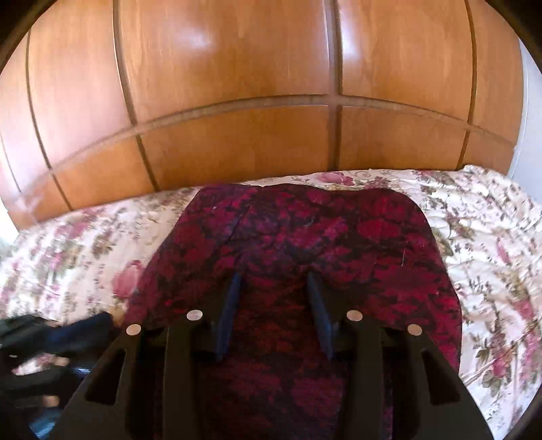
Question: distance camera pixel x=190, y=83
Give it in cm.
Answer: 27.2 cm

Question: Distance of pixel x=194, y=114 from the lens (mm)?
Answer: 313 mm

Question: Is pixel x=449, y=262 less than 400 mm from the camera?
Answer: yes

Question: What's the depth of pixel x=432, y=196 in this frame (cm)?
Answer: 26.3 cm

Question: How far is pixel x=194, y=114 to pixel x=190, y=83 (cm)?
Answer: 6.1 cm

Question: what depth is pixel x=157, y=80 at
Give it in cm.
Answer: 25.4 cm

